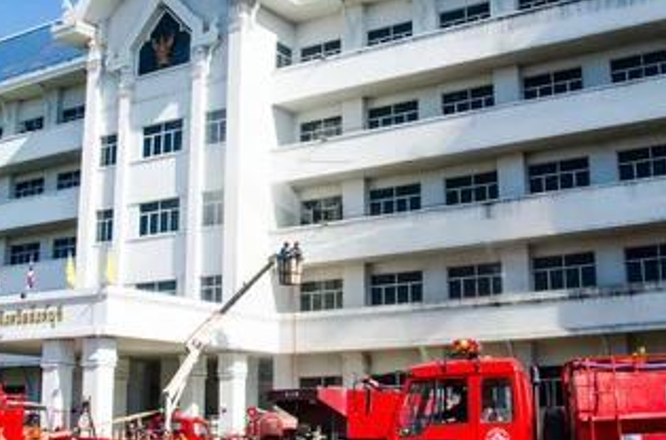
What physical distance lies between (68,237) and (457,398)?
31.4 metres

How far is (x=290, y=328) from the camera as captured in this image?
33613 mm

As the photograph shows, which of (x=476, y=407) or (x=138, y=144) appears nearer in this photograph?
(x=476, y=407)

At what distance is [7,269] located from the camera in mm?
41165

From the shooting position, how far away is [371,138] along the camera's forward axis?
33.0 metres

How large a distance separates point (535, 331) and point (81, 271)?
17.1m

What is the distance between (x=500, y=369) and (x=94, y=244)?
88.7 ft

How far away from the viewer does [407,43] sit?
32.7m

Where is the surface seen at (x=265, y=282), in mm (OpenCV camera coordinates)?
(-2282, 2102, 33744)

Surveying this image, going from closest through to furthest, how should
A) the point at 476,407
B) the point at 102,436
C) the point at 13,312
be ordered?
the point at 476,407 → the point at 102,436 → the point at 13,312

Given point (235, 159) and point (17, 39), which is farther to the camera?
point (17, 39)

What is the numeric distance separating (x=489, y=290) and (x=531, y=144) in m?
4.75

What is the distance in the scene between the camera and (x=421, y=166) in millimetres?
32525

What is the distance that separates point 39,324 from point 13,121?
57.2 ft

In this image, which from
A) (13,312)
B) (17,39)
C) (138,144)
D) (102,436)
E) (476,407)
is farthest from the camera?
(17,39)

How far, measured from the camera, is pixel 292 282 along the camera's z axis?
2810 cm

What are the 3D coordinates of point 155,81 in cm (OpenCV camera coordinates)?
(-655, -512, 3664)

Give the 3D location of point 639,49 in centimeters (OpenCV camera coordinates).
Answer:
(944, -524, 2998)

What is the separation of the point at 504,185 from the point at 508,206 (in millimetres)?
1419

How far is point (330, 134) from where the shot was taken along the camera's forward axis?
35.2m

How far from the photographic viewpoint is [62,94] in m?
42.9

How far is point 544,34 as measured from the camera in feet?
98.5

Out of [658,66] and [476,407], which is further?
[658,66]
